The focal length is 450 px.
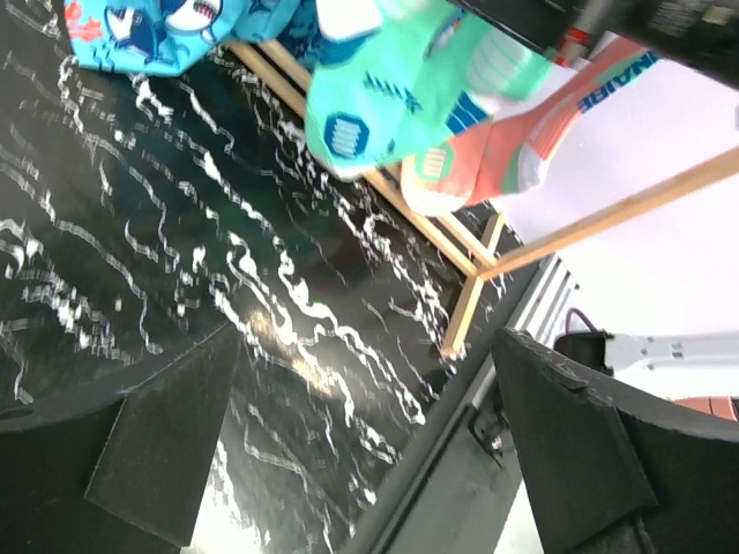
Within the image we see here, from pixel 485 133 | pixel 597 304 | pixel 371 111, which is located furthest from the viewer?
pixel 597 304

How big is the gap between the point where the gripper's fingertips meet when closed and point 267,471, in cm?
29.5

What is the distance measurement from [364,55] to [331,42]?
2.9 centimetres

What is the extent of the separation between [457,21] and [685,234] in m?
0.547

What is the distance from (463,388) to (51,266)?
0.449 m

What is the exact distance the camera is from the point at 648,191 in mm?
443

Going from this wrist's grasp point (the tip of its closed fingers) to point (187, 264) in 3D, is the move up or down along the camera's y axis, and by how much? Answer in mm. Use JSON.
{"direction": "up", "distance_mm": 34}

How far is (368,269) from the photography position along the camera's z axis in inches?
21.10

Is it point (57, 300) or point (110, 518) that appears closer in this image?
point (110, 518)

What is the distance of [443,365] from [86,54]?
1.622ft

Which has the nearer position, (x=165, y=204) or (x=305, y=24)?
(x=165, y=204)

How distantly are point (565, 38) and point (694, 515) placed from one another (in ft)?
0.862

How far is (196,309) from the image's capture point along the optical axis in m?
0.400

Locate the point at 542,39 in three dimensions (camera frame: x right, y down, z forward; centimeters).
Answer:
(10.1, -14.3, 26.3)

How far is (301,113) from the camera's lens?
550 mm

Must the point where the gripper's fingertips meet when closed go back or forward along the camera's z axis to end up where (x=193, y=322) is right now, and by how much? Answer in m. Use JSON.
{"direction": "forward", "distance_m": 0.245}

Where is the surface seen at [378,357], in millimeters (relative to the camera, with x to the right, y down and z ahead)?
(8, 84, 501)

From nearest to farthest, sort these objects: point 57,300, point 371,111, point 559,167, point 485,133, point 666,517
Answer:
point 666,517 → point 57,300 → point 371,111 → point 485,133 → point 559,167

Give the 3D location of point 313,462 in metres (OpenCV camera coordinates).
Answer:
(-0.053, 0.168, 0.416)

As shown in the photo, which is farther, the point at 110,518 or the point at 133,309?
the point at 133,309

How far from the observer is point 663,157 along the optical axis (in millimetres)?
635

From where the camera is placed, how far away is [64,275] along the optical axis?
0.348 m

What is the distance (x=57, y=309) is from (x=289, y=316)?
19.4 cm

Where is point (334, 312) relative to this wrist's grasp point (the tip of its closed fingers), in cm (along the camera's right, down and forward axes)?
(-3.8, 1.4, 33.7)

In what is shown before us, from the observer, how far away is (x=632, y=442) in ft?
0.241

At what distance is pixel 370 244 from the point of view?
55.1 centimetres

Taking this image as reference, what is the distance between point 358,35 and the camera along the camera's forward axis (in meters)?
0.356
